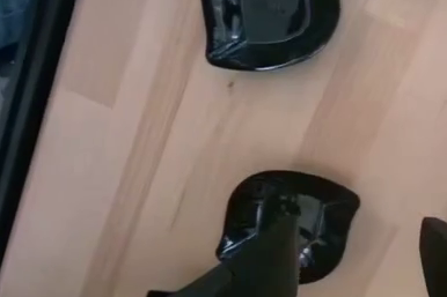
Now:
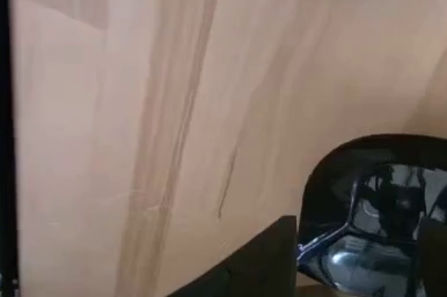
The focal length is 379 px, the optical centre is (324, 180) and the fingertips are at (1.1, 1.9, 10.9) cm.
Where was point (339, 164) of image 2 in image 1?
[247, 189]
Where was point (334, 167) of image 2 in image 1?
[245, 190]
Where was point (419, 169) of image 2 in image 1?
[292, 191]
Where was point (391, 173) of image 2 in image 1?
[278, 194]
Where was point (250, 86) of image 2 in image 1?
[197, 146]
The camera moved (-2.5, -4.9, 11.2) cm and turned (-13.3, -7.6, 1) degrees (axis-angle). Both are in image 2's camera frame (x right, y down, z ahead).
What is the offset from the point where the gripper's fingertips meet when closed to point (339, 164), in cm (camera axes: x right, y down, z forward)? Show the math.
In image 1: (247, 189)
Lens distortion: small
With the camera's turn undone = (247, 189) rotated by (13.3, 7.6, -1) degrees = (297, 101)
Shift in y = 101 - 164 = -63 px
Pixels from centre = 101 - 180 = -79 px
Depth = (focal length * move down - pixels from centre * move ahead) / shift = (379 * (-4.9) - (-79) * 11.2) / (-63) = (-1857.1 - (-884.8)) / (-63) = -972.3 / (-63) = 15.4 cm
Right of the camera = (x - centre x) * depth / focal length = (339 - 324) * 15.4 / 379 = 0.6 cm
Down from the camera = (y - centre y) * depth / focal length = (164 - 180) * 15.4 / 379 = -0.7 cm
Offset = (right, down, depth) - fingertips = (0.6, -0.7, 15.4) - (1.1, 1.9, 10.9) = (-0.5, -2.6, 4.5) cm
Is that point where the fingertips would close? no
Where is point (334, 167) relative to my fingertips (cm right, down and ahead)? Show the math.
In image 1: (245, 190)
Lens distortion: small
With the camera's turn undone = (245, 190) rotated by (13.3, 7.6, -1) degrees = (295, 102)
Shift in y = 102 - 167 = -65 px
Pixels from centre = 102 - 180 = -78 px
Depth = (focal length * move down - pixels from centre * move ahead) / shift = (379 * (-4.9) - (-78) * 11.2) / (-65) = (-1857.1 - (-873.6)) / (-65) = -983.5 / (-65) = 15.1 cm
Right of the camera = (x - centre x) * depth / focal length = (334 - 324) * 15.1 / 379 = 0.4 cm
Down from the camera = (y - centre y) * depth / focal length = (167 - 180) * 15.1 / 379 = -0.5 cm
Offset = (right, down, depth) - fingertips = (0.4, -0.5, 15.1) - (1.1, 1.9, 10.9) = (-0.7, -2.4, 4.2) cm
Is that point where the fingertips would close? no
